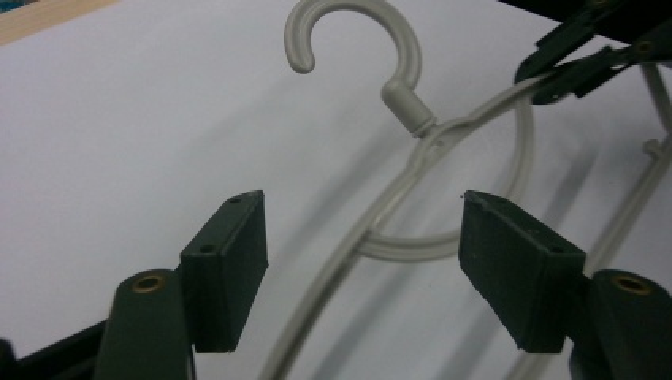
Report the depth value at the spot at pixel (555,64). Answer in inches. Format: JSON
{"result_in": 7.1}

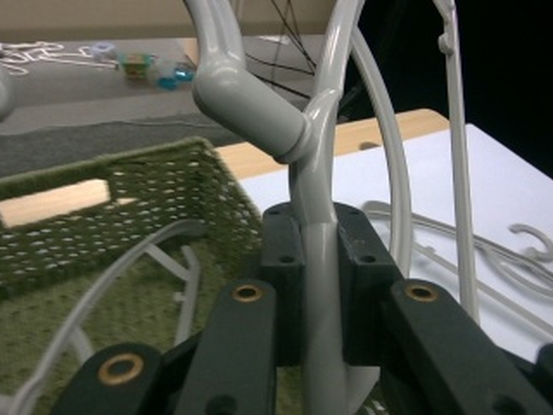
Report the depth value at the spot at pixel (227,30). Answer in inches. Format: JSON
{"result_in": 3.2}

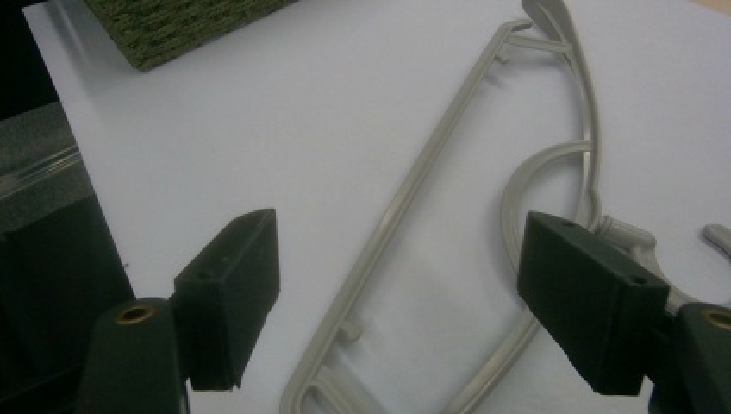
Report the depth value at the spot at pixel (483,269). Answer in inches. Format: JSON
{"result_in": 8.2}

